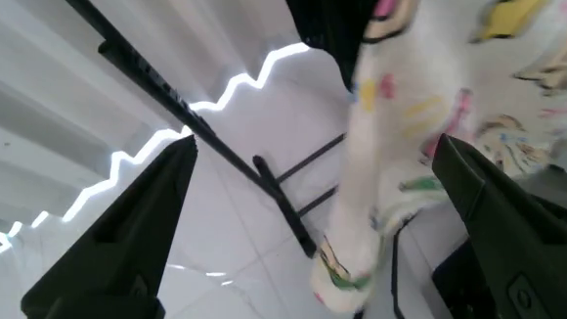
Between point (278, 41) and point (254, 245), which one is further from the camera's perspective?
point (278, 41)

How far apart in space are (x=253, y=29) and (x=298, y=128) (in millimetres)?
432

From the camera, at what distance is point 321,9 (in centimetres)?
63.5

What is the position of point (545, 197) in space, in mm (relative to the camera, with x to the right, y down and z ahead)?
(530, 76, 625)

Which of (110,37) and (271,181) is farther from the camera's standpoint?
(271,181)

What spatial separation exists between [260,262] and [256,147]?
416 millimetres

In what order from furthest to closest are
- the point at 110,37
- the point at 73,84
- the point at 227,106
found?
the point at 227,106, the point at 73,84, the point at 110,37

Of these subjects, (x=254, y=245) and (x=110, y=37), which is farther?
(x=254, y=245)

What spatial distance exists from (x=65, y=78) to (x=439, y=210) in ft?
3.773

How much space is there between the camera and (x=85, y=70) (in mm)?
1026

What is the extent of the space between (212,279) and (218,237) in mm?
136

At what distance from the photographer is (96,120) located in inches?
46.30

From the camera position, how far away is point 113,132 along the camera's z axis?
4.099ft

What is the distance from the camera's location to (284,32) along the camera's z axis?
4.274ft

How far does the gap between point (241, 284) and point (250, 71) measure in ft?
2.660

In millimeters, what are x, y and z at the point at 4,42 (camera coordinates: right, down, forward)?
(-762, -320, 872)

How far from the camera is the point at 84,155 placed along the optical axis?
1.263 m

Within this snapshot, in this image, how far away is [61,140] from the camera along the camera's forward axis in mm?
1173

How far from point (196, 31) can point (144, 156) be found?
540 millimetres

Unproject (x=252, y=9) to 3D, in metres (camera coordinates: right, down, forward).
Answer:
(-0.113, -0.557, 1.170)

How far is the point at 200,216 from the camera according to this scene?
3.765 ft

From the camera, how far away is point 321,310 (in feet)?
3.004

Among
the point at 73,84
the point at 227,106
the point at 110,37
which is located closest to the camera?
the point at 110,37
